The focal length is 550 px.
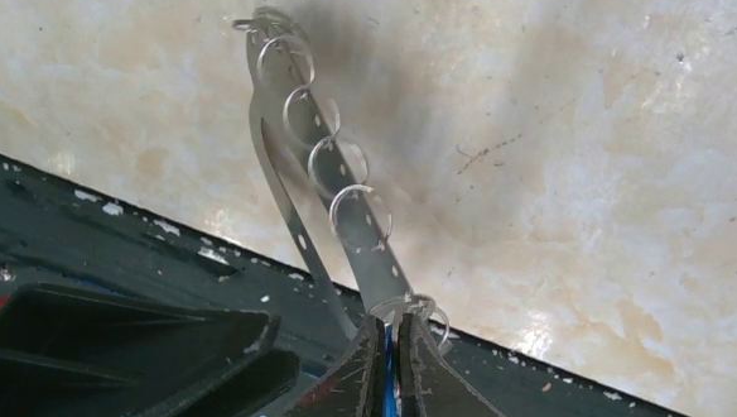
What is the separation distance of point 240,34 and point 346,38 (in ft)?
0.15

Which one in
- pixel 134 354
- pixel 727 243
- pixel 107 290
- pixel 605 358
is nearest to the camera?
pixel 134 354

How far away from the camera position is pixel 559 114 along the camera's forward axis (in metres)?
0.22

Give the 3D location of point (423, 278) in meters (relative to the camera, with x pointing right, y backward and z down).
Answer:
(0.028, -0.271, 0.035)

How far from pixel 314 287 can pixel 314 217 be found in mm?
41

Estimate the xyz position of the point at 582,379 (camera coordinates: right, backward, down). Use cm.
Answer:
(11.2, -27.0, 8.9)

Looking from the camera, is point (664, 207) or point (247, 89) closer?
point (664, 207)

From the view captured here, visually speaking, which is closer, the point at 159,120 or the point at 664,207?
the point at 664,207

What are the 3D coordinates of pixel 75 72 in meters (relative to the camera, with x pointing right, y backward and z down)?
(-0.139, -0.275, -0.064)

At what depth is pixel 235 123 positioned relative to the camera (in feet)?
0.86

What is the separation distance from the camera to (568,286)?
24.9 cm

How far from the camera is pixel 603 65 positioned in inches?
8.01

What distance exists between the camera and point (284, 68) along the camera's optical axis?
0.753 feet

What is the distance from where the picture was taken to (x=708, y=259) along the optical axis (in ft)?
0.73

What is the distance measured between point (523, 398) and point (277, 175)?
0.573 ft

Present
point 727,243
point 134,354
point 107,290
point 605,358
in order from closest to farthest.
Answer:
point 134,354
point 727,243
point 605,358
point 107,290

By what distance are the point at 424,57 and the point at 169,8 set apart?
112 mm

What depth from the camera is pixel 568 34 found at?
0.20m

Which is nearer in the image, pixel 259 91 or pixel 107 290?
pixel 259 91

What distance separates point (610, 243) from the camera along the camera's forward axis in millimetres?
234

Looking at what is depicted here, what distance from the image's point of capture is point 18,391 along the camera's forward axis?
0.16 metres

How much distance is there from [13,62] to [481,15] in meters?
0.23

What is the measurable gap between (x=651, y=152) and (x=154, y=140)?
22.8cm
